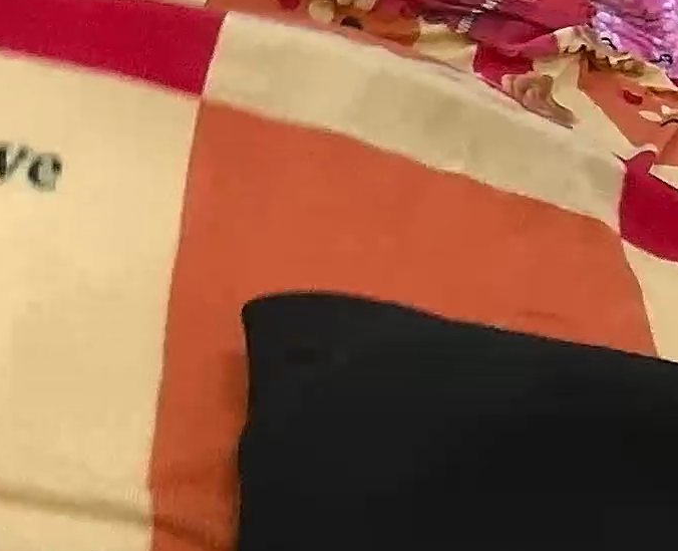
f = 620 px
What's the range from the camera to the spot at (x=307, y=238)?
9.7 inches.
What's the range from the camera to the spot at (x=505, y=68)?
30.2 inches.
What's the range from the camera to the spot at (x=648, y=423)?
5.8 inches.
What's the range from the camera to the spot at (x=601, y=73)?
33.0 inches.
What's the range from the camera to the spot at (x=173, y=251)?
8.7 inches.
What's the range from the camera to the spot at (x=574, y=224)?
12.9 inches.
